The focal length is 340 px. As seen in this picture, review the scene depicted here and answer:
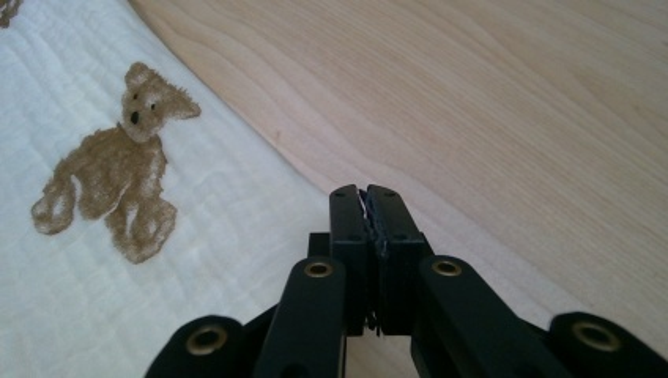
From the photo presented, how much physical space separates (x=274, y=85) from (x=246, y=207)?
68 millimetres

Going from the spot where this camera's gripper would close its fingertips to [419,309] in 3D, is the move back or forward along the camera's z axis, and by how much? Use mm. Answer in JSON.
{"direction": "back", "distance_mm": 41}

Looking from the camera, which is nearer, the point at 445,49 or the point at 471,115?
the point at 471,115

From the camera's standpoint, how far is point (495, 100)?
0.169m

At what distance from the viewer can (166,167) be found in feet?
0.497

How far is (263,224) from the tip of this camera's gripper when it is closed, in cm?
4.6

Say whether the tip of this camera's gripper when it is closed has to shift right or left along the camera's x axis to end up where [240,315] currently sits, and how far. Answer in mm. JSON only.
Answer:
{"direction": "left", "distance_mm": 42}

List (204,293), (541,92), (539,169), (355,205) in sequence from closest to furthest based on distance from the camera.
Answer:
(355,205)
(204,293)
(539,169)
(541,92)

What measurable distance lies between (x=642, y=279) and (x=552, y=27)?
14.3cm

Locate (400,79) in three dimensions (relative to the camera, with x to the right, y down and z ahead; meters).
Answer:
(0.035, -0.056, 0.176)

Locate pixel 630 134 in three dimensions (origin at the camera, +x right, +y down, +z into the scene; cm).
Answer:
(13.8, -2.5, 15.8)

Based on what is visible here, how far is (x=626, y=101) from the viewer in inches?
6.59

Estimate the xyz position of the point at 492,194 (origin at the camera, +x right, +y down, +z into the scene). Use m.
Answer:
(0.067, 0.002, 0.144)

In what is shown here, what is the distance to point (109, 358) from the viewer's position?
0.379 ft

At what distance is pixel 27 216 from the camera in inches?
5.53

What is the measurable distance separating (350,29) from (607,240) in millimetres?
160

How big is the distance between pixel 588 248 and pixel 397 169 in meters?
0.080

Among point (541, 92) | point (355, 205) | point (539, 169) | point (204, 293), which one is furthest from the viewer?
point (541, 92)

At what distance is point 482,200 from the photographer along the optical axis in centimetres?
14.2

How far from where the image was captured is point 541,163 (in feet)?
0.495

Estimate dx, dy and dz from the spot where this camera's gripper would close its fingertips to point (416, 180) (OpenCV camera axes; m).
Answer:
(0.027, -0.010, 0.035)

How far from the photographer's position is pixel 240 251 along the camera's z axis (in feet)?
0.437

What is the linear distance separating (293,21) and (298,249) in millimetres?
138

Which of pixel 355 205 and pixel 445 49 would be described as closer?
pixel 355 205

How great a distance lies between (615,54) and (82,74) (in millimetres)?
284

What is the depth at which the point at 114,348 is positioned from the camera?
117 millimetres

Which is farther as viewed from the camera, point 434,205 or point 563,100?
point 563,100
